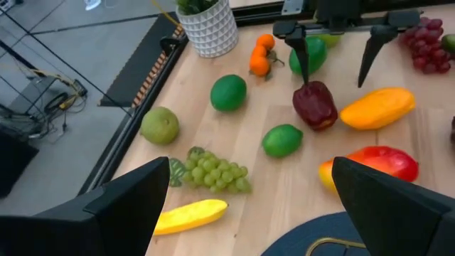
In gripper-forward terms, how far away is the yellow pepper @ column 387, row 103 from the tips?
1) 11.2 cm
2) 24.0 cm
2
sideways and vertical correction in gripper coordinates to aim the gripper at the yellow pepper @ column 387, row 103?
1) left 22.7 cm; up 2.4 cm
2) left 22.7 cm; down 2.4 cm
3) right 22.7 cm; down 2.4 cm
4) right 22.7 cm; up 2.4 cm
3
